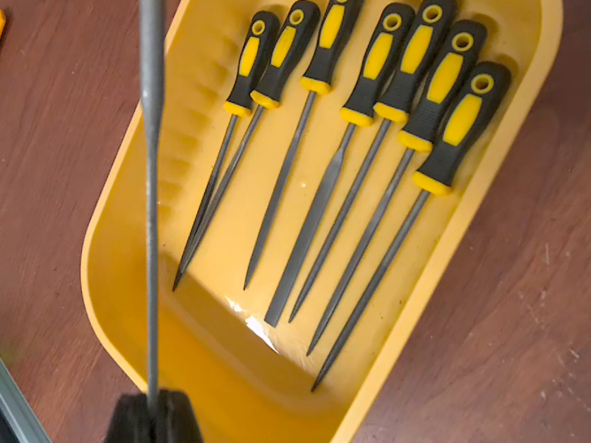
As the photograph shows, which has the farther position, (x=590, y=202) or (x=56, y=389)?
(x=56, y=389)

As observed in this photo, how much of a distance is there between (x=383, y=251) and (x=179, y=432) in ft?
0.662

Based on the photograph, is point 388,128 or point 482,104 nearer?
point 482,104

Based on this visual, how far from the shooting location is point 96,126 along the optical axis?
0.349 metres

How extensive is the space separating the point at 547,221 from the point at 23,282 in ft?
1.188

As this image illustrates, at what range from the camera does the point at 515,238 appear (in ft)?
0.830

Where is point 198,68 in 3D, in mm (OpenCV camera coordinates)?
(-59, -87, 278)

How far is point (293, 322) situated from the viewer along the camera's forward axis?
28.5cm

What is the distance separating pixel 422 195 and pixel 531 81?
0.078m

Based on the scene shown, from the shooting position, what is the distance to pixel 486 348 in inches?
10.11

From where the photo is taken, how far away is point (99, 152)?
0.346 metres

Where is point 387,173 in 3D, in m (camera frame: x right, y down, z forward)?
(0.044, -0.025, 0.270)

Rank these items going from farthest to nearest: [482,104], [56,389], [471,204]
[56,389] > [482,104] > [471,204]

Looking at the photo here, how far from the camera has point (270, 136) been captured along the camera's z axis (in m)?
0.291

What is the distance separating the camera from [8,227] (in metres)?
0.385

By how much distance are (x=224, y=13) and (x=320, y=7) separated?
0.056 m

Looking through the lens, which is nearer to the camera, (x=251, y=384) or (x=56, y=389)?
(x=251, y=384)

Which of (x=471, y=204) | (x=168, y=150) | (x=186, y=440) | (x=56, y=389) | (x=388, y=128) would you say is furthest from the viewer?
(x=56, y=389)

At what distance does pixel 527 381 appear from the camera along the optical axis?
0.252m

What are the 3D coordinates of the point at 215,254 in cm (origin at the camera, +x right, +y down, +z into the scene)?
(-5.2, 1.9, 30.2)

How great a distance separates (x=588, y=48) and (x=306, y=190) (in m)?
0.136

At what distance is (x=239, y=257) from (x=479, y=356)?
0.408ft

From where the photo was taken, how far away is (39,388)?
0.360 metres
